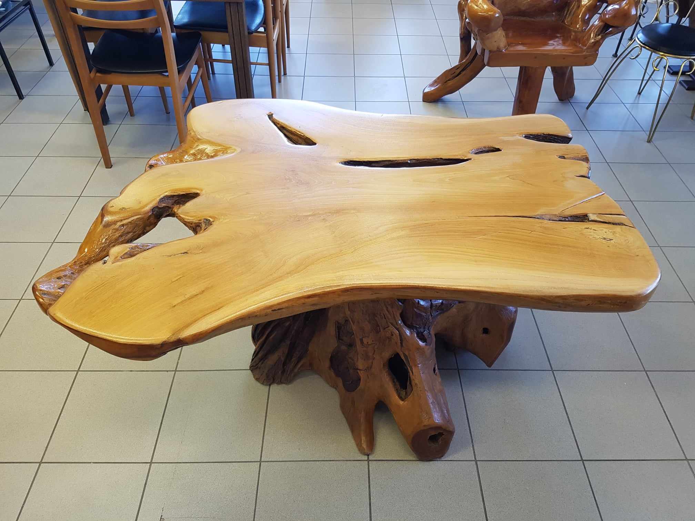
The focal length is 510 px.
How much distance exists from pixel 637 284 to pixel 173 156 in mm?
1239

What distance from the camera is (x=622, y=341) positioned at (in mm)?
1892

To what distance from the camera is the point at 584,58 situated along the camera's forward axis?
2.52 metres

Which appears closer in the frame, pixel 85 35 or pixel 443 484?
pixel 443 484

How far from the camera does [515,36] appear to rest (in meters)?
2.64

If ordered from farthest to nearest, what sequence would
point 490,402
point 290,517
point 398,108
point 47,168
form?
point 398,108
point 47,168
point 490,402
point 290,517

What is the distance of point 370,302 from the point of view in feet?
4.70

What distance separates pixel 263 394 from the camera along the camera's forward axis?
1.71m

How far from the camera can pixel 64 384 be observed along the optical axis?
5.66 ft

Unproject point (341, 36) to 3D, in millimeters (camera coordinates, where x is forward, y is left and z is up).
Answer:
(3889, 46, 1718)

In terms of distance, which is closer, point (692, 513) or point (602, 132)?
point (692, 513)

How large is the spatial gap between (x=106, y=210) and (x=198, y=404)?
733mm

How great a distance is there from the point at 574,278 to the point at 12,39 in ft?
14.1

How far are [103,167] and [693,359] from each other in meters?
2.76

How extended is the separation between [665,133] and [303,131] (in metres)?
2.47

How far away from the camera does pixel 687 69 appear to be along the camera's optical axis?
137 inches

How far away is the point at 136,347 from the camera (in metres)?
0.97

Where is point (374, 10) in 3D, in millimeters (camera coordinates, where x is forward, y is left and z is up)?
(4273, -227, 2105)

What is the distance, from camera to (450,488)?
1.49 meters

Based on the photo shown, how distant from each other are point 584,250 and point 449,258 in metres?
0.32

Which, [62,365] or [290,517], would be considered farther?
[62,365]

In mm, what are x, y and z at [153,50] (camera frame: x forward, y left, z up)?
(2467, 943, 1021)

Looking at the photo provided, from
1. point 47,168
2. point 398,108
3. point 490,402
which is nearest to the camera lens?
point 490,402
